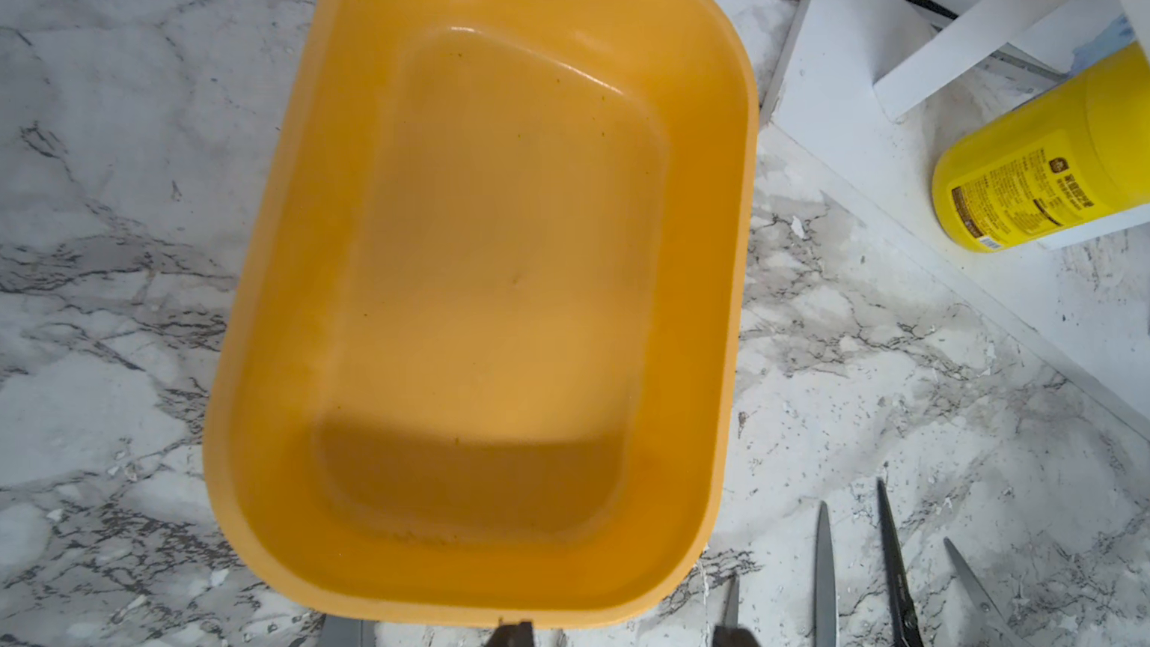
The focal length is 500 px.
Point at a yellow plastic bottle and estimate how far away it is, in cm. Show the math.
Position in the image: (1089, 152)
Edges: (1048, 92), (1109, 213)
Apparent size = √((1109 − 1048)² + (213 − 92)²) = 136 px
Physical size ≈ 6.8 cm
Depth = focal length × physical size ÷ apparent size = 500 × 6.8 ÷ 136 = 25.0 cm
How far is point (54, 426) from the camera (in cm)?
17.6
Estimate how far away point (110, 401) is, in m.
0.183
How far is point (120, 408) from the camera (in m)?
0.183
